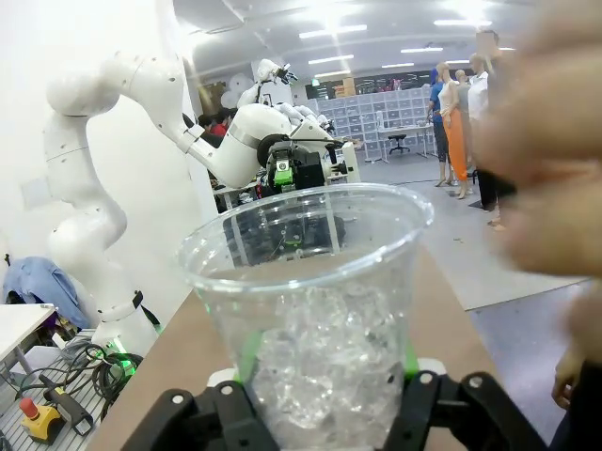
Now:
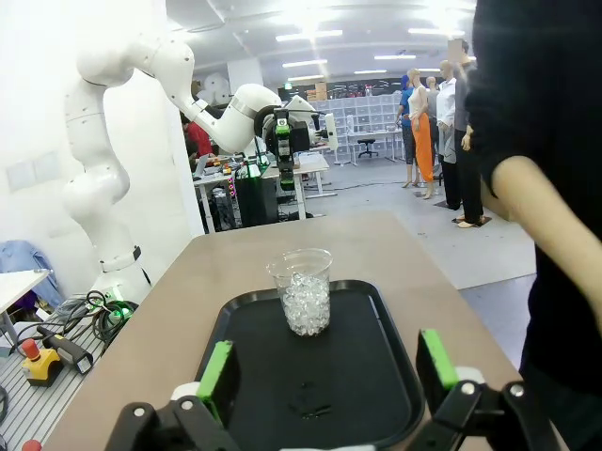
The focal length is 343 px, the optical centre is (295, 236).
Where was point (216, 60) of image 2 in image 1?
[240, 60]
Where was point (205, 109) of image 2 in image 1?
[201, 137]
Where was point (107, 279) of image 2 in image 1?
[107, 329]
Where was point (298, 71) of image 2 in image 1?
[324, 68]
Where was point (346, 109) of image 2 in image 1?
[375, 104]
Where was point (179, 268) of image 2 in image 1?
[180, 322]
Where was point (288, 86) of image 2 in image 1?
[315, 83]
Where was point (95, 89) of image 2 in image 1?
[74, 122]
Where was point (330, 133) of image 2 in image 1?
[350, 169]
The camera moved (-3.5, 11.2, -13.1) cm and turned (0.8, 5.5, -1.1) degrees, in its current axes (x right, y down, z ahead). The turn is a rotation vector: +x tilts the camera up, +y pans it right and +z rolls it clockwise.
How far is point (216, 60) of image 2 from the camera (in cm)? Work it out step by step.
Same point in image 1: (240, 60)
Lens distortion: too large to triangulate
Estimated depth ≈ 522.4 cm
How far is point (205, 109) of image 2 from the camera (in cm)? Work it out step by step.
Same point in image 1: (201, 137)
Lens distortion: too large to triangulate
Estimated depth ≈ 76.9 cm
